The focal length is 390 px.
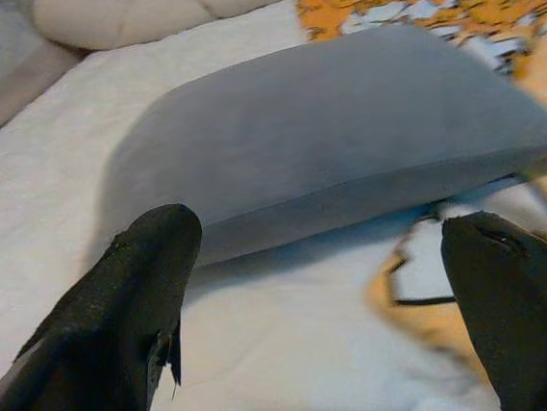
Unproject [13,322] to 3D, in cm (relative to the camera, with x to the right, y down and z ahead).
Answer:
(-26.0, 11.8, 40.7)

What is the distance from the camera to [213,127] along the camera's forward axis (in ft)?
1.04

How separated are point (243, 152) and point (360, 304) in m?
0.15

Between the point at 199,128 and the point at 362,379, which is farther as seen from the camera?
the point at 199,128

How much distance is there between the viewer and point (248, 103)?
12.81 inches

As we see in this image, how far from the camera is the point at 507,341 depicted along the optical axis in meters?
0.07

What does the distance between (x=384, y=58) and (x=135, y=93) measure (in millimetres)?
620

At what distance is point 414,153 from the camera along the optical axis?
0.28 m

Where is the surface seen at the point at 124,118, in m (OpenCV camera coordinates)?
(-0.273, -0.159, 0.729)

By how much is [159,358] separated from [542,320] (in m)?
0.07

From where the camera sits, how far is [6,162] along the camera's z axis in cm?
71.3

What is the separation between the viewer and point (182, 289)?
94mm

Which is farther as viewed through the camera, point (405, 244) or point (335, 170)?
point (405, 244)

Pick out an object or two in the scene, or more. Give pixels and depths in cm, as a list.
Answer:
- pillow (342,129): 29.2 cm

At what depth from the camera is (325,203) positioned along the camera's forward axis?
292 millimetres

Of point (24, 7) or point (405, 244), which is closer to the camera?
point (405, 244)

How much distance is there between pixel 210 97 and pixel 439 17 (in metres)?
0.56

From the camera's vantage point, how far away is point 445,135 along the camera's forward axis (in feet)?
0.92
